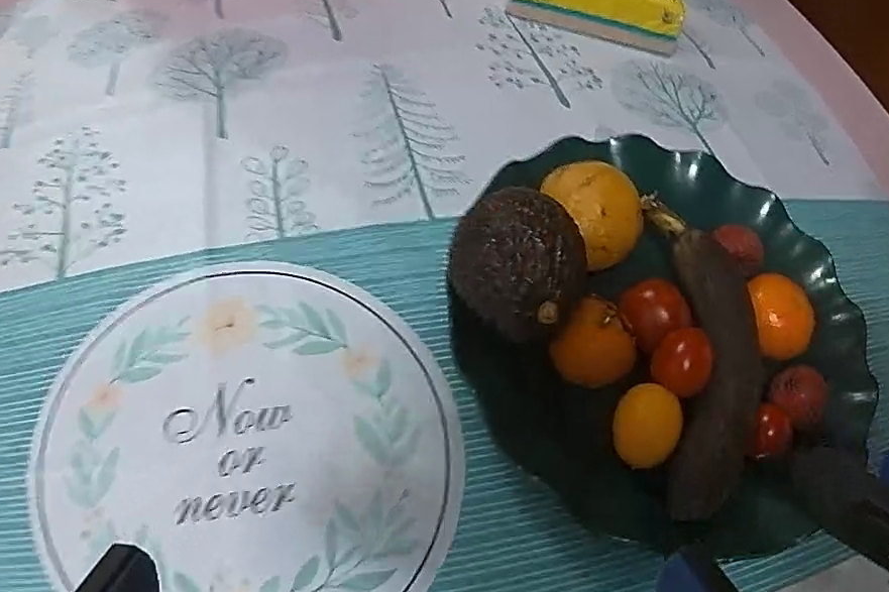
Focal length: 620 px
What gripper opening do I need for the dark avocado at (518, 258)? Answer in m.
0.058 m.
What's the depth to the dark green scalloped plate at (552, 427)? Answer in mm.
262 mm.
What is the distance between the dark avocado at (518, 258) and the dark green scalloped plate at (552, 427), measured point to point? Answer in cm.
7.5 cm.
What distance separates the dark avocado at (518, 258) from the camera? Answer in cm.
23.5 cm.
